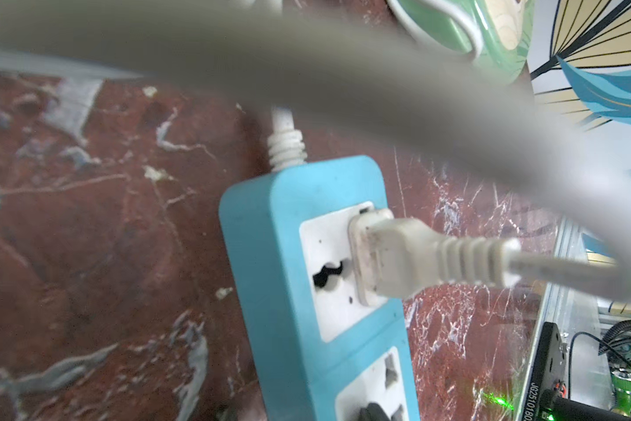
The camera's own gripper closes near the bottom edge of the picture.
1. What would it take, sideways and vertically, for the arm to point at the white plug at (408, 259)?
31mm to the right, 48mm up
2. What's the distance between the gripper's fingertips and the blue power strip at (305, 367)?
23mm
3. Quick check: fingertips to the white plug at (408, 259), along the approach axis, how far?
10mm
